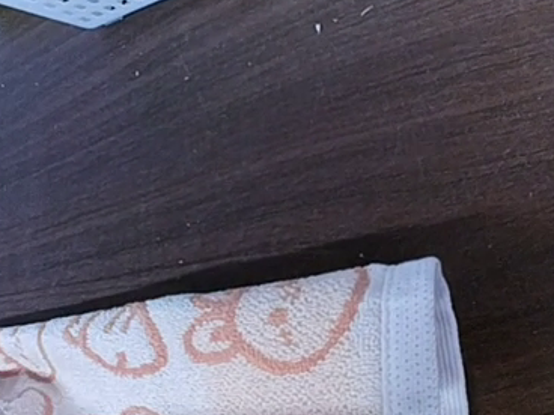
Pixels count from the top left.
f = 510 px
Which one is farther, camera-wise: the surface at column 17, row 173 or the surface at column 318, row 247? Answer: The surface at column 17, row 173
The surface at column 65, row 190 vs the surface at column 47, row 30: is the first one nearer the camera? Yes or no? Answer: Yes
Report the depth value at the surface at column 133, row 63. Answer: About 0.272 meters
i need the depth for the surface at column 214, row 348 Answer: About 0.164 meters
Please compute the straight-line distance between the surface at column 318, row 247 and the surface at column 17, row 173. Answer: About 0.212 meters
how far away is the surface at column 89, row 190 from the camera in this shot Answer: About 0.258 meters
